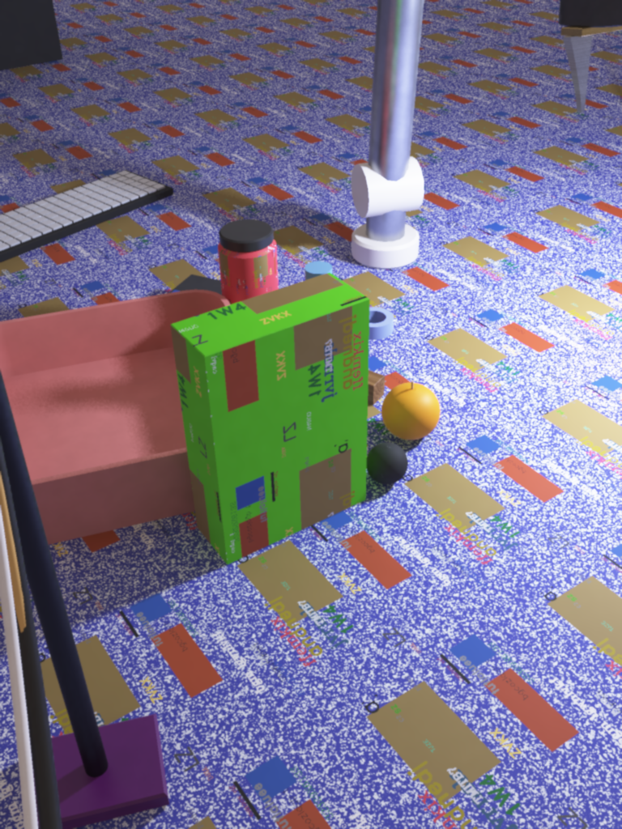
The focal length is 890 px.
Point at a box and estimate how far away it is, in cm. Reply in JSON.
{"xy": [274, 411], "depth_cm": 75.9}
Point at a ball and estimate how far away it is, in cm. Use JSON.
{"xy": [386, 463], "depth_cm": 88.2}
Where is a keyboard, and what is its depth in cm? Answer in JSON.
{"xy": [75, 211], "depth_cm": 144.1}
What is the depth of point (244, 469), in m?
0.773
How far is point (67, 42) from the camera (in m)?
2.394
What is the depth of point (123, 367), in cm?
109.0
